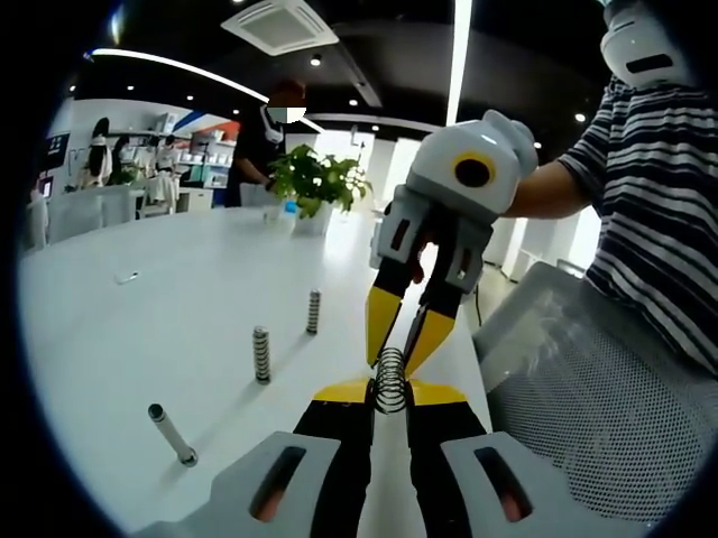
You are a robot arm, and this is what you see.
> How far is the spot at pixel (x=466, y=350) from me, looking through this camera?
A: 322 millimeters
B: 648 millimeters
A
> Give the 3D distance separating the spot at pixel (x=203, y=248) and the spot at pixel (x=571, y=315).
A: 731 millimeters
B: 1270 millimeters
A
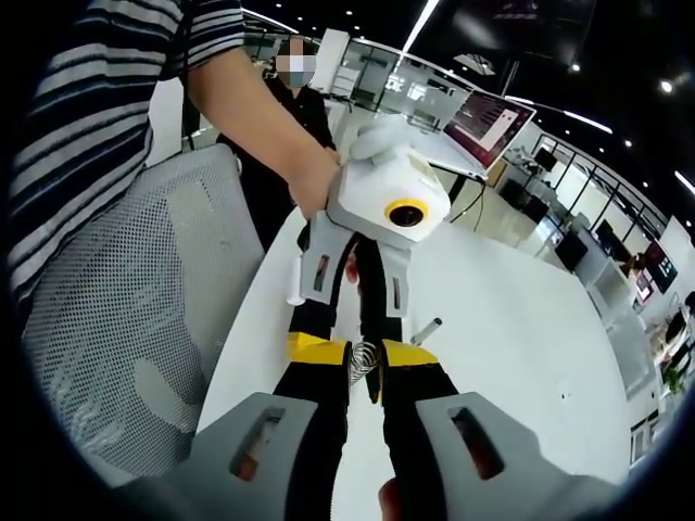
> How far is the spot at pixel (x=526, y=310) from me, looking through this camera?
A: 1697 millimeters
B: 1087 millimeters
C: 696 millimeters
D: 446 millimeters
D
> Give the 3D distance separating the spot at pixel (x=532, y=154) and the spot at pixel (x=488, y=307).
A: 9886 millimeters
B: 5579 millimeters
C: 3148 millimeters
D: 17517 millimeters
B
